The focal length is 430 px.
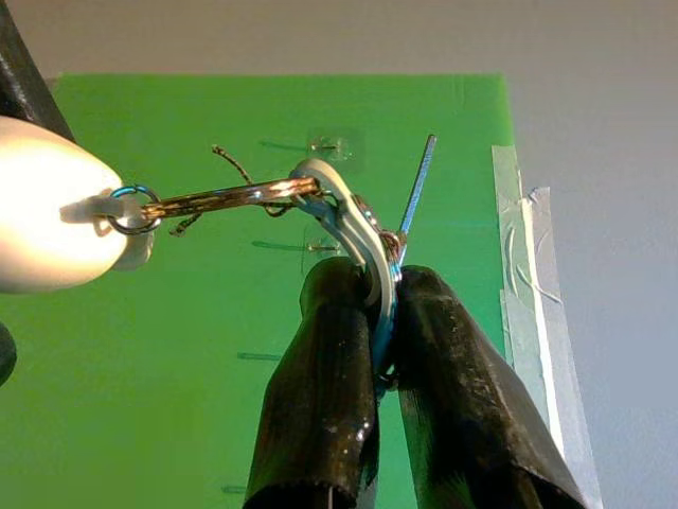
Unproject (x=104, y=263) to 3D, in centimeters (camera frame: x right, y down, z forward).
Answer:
(-4.8, 0.3, 8.7)

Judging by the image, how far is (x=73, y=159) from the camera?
8.2 cm

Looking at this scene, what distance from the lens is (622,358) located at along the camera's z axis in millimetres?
355

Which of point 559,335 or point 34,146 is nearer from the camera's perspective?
point 34,146

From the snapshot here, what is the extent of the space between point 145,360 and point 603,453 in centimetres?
35.3

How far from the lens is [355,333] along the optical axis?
6.8 cm

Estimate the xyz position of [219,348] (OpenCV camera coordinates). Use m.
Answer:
(-0.092, 0.077, 0.331)

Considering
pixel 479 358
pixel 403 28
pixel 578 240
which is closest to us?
pixel 479 358

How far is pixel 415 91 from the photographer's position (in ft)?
1.424

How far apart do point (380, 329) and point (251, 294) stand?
0.281m

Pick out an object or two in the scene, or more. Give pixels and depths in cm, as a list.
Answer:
- keys (366, 239): 7.7 cm

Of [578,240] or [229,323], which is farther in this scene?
[578,240]

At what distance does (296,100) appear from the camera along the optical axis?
0.437 meters

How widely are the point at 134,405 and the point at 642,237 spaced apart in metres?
0.463

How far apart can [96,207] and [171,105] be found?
410 millimetres

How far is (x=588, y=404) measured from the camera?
33.6 cm

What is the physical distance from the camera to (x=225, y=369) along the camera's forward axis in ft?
1.061

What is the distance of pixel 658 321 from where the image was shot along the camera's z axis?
1.210 feet
